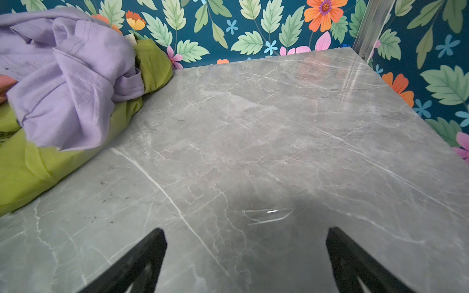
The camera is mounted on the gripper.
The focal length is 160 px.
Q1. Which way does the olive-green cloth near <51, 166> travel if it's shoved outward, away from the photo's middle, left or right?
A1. left

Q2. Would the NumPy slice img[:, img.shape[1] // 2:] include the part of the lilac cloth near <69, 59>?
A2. no

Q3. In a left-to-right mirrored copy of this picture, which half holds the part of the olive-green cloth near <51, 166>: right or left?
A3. right

